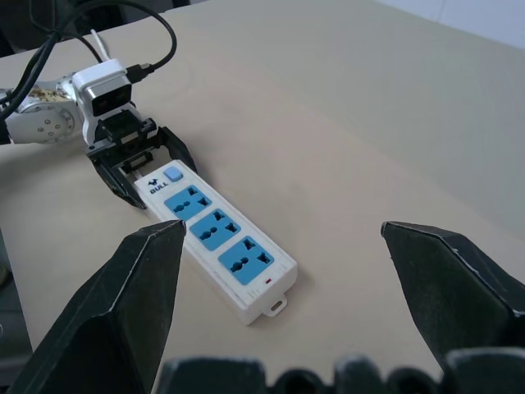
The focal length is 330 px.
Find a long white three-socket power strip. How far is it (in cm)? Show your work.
Location: (250, 271)
Opposite edges: (193, 259), (243, 215)
Size in the image = √((243 - 193)² + (259 - 215)²) = 67 px
Actual size ≈ 5.5 cm
Distance = focal length × actual size / size in the image = 330 × 5.5 / 67 = 27.1 cm
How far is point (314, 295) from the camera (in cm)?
26.6
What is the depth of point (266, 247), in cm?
26.0
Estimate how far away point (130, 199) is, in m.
0.31
